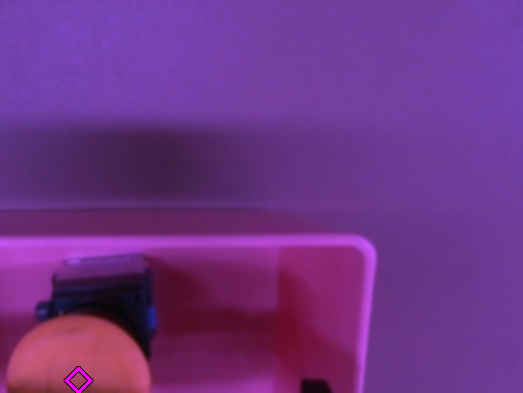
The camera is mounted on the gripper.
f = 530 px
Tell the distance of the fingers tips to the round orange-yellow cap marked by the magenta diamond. From the end effector fingertips to the round orange-yellow cap marked by the magenta diamond it is 3.6 centimeters.
